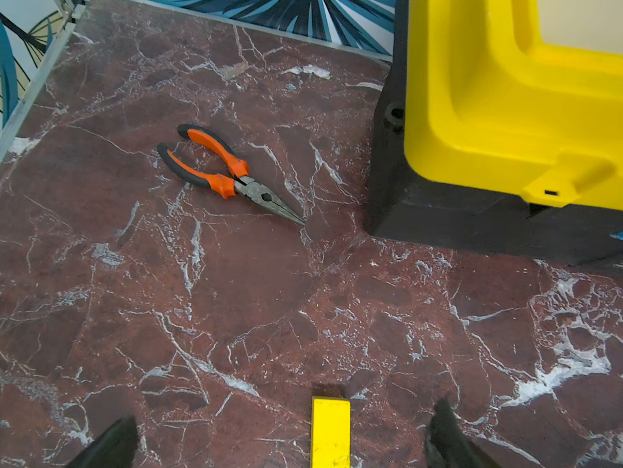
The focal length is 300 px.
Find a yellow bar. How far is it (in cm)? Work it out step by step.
Pixel: (331, 410)
Edges: (311, 462), (349, 462)
Apparent size = 349 - 311 = 38 px
Real size ~ 3.0 cm
Distance = focal length * real size / apparent size = 300 * 3.0 / 38 = 23.7 cm
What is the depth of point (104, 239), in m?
0.287
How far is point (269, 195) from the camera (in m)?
0.288
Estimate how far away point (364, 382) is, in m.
0.260
